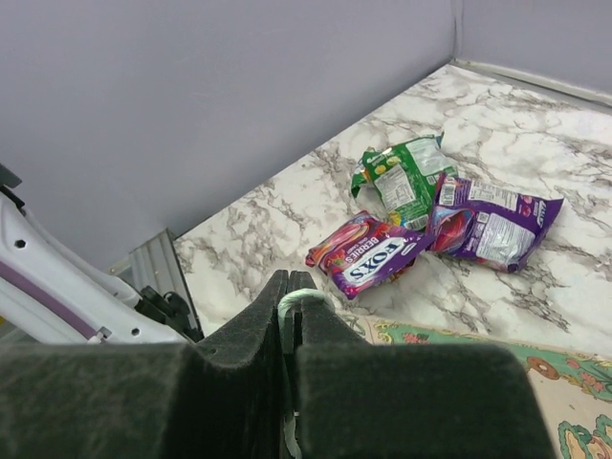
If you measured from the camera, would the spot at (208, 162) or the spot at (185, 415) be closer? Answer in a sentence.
Between the spot at (185, 415) and the spot at (208, 162), the nearer to the camera turns out to be the spot at (185, 415).
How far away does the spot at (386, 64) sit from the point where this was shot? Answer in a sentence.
The spot at (386, 64) appears at a camera distance of 78.9 cm.
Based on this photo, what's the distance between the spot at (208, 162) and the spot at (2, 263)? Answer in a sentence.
The segment joining the spot at (208, 162) and the spot at (2, 263) has a length of 52.1 cm.
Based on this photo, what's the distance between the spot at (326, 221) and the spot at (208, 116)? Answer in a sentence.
Measured point to point, the spot at (326, 221) and the spot at (208, 116) are 29.2 cm apart.
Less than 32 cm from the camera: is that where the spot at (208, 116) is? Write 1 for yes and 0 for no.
0
